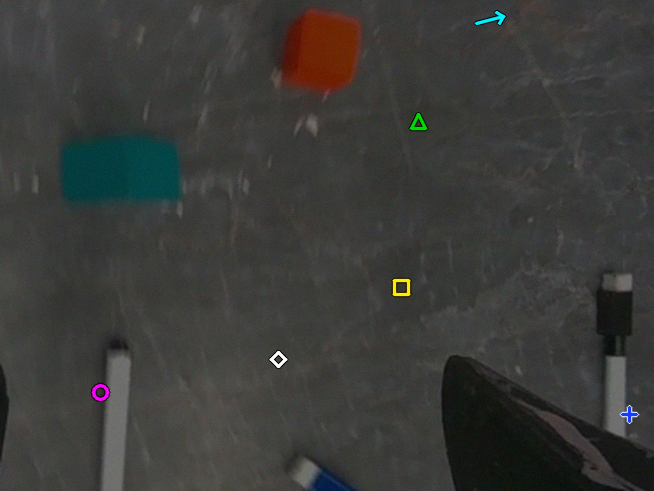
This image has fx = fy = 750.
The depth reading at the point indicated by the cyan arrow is 38.4 centimetres.
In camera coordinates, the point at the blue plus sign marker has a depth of 40.7 centimetres.
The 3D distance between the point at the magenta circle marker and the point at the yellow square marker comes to 14.6 centimetres.
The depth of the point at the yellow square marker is 35.8 centimetres.
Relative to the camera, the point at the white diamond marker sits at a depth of 33.4 centimetres.
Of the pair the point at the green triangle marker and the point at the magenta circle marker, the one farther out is the point at the green triangle marker.
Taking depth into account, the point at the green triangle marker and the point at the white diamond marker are 12.9 centimetres apart.
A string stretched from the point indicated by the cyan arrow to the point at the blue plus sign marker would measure 21.3 centimetres.
